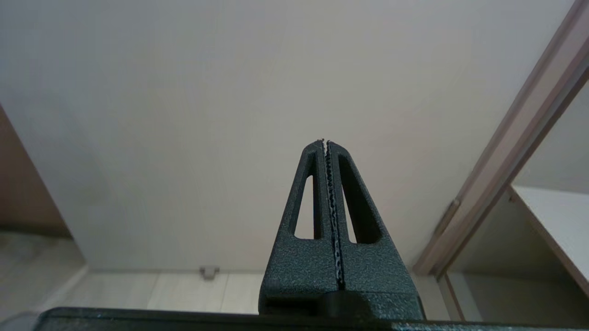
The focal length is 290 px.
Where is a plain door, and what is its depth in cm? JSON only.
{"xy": [230, 92], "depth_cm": 49.1}
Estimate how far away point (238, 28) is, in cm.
43.0
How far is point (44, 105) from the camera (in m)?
0.509
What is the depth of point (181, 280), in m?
0.815
